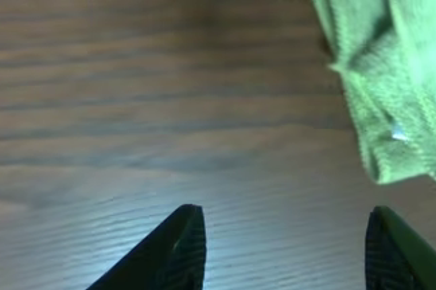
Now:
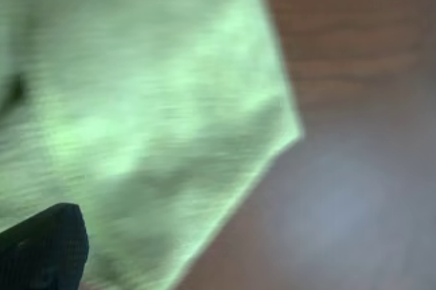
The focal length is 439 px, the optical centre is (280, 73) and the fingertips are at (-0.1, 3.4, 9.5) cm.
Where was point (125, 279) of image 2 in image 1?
out of view
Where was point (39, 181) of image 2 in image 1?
[400, 95]
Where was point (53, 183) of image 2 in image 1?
[410, 98]
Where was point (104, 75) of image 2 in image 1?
out of view
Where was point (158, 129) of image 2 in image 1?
out of view
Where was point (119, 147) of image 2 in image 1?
out of view
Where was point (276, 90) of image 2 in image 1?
out of view
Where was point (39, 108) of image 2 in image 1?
[397, 36]
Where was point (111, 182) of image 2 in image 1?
out of view
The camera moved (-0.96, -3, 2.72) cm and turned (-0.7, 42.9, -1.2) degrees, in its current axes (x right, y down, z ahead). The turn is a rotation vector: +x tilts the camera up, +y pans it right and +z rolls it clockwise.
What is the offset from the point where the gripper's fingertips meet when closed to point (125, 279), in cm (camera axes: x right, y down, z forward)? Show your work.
In image 1: out of view, so can't triangulate
Estimated depth: about 15.3 cm
Right of the camera: about -5.5 cm
Down from the camera: about 7.3 cm
From the fingertips = (right, down, depth) - fingertips = (-5.5, 7.3, 15.3) - (-0.1, 3.4, 9.5) = (-5.4, 3.9, 5.8) cm
Between the fingers? no
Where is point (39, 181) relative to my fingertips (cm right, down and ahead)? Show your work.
In image 1: (400, 95)
Lens distortion: small
Without the rotation = (400, 95) rotated by (0.7, -42.9, 1.2) degrees = (50, 90)
Parallax in y = 90 - 181 = -91 px
Pixels from centre = 90 - 73 = 17 px
Depth = (focal length * move down - pixels from centre * move ahead) / parallax = (439 * (-3) - 17 * 2.72) / (-91) = (-1317 - 46.24) / (-91) = -1363.24 / (-91) = 15.0 cm
Right of the camera = (x - centre x) * depth / focal length = (39 - 280) * 15.0 / 439 = -8.2 cm
Down from the camera = (y - centre y) * depth / focal length = (181 - 73) * 15.0 / 439 = 3.7 cm
From the fingertips = (right, down, depth) - fingertips = (-8.2, 3.7, 15.0) - (-0.1, 3.4, 9.5) = (-8.1, 0.3, 5.5) cm
Between the fingers? no
